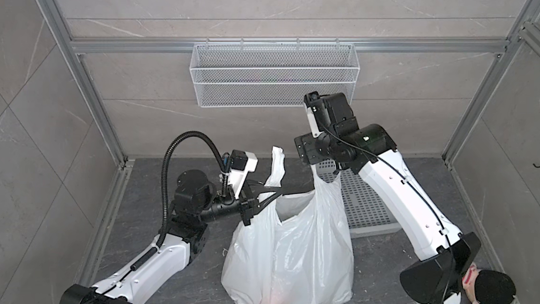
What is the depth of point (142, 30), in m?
0.915
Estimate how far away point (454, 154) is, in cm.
124.6
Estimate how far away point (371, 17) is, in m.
0.890
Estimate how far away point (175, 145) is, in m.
0.572
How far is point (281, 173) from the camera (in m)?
0.704
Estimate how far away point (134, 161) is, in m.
1.228
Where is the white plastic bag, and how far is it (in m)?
(293, 253), 0.820 m
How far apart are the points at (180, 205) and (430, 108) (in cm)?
88.2
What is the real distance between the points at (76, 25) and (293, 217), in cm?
76.1
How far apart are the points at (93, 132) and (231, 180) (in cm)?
66.0
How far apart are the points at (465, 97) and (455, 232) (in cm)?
73.2
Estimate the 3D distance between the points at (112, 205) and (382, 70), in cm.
94.9
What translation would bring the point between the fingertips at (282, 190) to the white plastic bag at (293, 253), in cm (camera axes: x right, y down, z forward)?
2.9, 14.9, 7.8
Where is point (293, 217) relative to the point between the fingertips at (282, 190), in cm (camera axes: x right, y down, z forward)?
2.9, 6.4, 7.7
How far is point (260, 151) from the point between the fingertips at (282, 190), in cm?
10.9
